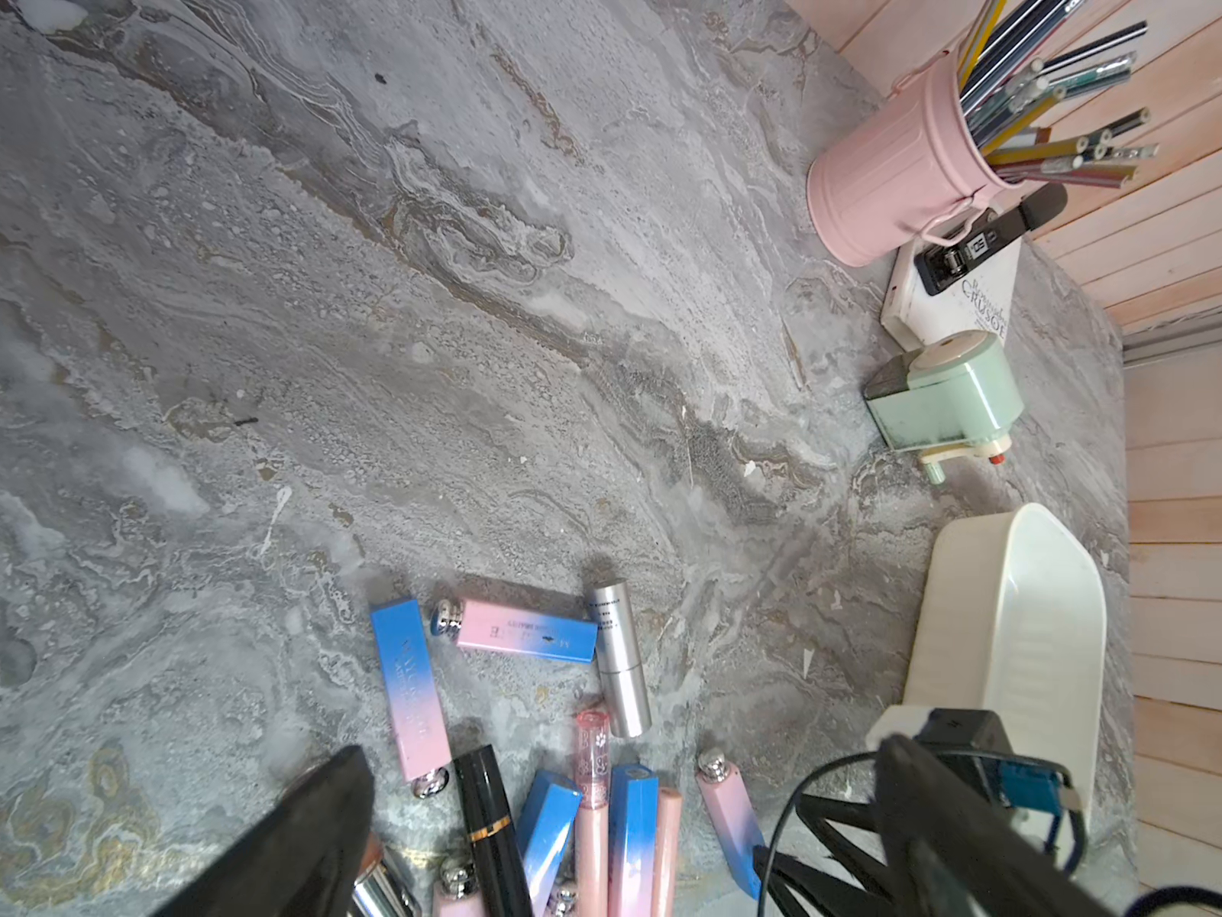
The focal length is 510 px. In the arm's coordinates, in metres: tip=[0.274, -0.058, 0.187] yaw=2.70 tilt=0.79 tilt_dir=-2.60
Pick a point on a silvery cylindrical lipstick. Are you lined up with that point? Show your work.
Silvery cylindrical lipstick: pixel (619, 657)
Where the gripper would land if it went straight down: (456, 646)
Error right in the image ≈ 0.081 m
Error up in the image ≈ -0.012 m
Image right, in the arm's axes = (cos(yaw), sin(yaw)) = (cos(2.70), sin(2.70)) = (-0.904, 0.427)
Image up, in the arm's axes = (-sin(yaw), cos(yaw)) = (-0.427, -0.904)
Move = error right · image right + error up · image up = 0.081 · (-0.904, 0.427) + (-0.012) · (-0.427, -0.904) = (-0.068, 0.045) m
Target = tip + move = (0.274, -0.058) + (-0.068, 0.045) = (0.206, -0.013) m
Length of the move = √((-0.068)² + 0.045²) = 0.082 m
Lined up (within 0.02 m)? 0.082 ≥ 0.02, so no
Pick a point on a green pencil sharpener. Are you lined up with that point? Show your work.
Green pencil sharpener: pixel (945, 403)
Where the gripper would land if it went straight down: (456, 646)
Error right in the image ≈ 0.311 m
Error up in the image ≈ 0.134 m
Image right, in the arm's axes = (cos(yaw), sin(yaw)) = (cos(2.70), sin(2.70)) = (-0.904, 0.427)
Image up, in the arm's axes = (-sin(yaw), cos(yaw)) = (-0.427, -0.904)
Move = error right · image right + error up · image up = 0.311 · (-0.904, 0.427) + 0.134 · (-0.427, -0.904) = (-0.338, 0.012) m
Target = tip + move = (0.274, -0.058) + (-0.338, 0.012) = (-0.064, -0.046) m
Length of the move = √((-0.338)² + 0.012²) = 0.338 m
Lined up (within 0.02 m)? 0.338 ≥ 0.02, so no
